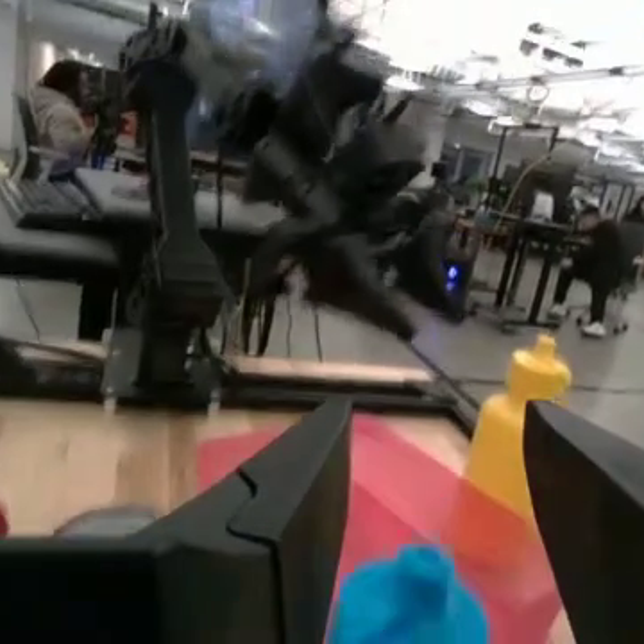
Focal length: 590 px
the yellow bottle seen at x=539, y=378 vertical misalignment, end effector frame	down: 145 millimetres
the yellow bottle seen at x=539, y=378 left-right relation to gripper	right
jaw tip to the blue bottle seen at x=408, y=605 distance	82 millimetres
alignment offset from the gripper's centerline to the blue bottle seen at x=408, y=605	left: 4 millimetres, then down: 76 millimetres
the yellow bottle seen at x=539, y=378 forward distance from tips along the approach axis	318 millimetres
